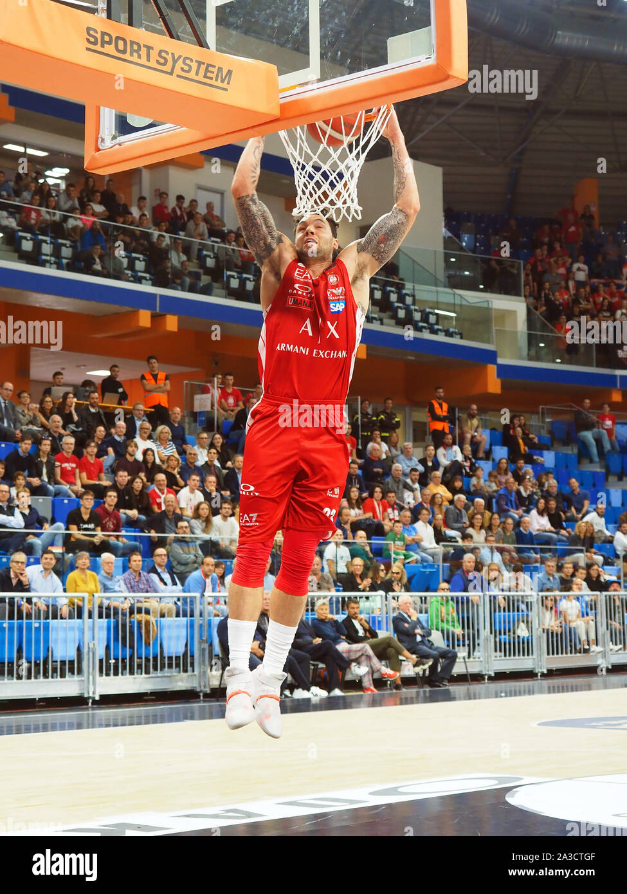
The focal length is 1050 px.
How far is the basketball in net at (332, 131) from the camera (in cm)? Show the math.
Edges: (307, 131), (364, 116)
Physical span ≈ 29.8 cm
Span in the image = √((364 - 307)² + (131 - 116)²) = 59 px
Depth = focal length × physical span / span in the image = 1050 × 29.8 / 59 = 530.3 cm
